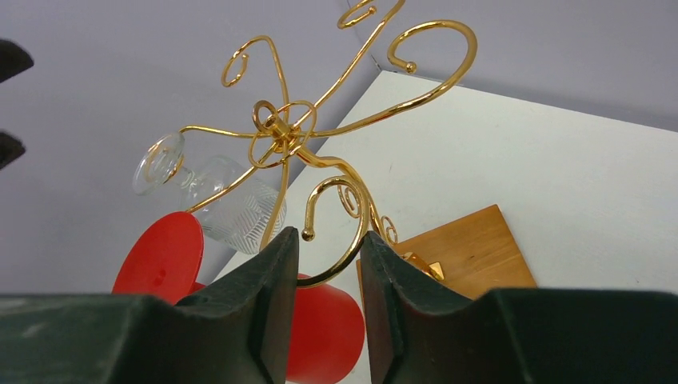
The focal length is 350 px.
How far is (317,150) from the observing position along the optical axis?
2.435 feet

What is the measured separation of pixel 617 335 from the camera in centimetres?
3.1

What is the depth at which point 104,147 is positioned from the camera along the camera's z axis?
52.6 centimetres

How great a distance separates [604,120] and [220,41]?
22.32 inches

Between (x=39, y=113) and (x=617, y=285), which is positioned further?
(x=39, y=113)

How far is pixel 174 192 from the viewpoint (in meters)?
0.613

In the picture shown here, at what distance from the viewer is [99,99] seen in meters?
0.498

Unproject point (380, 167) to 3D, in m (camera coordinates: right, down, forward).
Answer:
(0.077, -0.042, 0.614)

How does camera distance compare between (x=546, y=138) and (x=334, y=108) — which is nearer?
(x=546, y=138)

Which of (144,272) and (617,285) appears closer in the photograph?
(144,272)

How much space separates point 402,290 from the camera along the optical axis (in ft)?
0.262

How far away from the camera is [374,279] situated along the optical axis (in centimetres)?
8.9

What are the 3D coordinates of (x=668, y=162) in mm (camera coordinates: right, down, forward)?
(366, -32, 378)

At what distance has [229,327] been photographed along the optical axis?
0.045m

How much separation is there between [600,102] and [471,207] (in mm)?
211

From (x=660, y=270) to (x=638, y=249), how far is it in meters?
0.025

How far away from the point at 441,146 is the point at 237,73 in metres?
0.368
